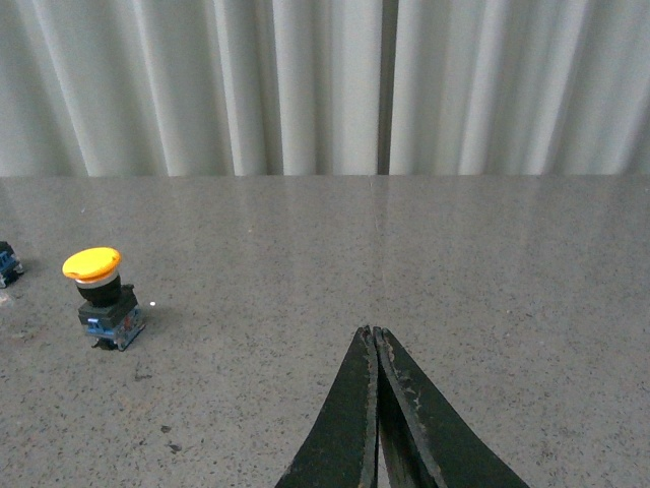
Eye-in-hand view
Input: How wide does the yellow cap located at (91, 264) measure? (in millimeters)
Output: About 36 mm
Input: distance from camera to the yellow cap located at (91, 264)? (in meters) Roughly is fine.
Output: About 0.27 m
